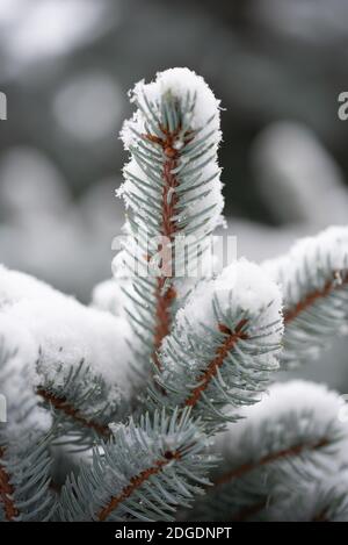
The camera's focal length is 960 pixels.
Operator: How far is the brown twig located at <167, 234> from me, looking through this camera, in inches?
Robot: 14.7
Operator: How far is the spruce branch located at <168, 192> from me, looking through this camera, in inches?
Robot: 14.4
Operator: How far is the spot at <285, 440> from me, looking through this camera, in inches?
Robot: 17.6
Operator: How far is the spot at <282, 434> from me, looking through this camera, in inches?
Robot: 17.7
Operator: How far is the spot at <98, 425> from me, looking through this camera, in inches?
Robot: 15.8
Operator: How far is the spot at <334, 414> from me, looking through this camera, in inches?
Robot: 17.6
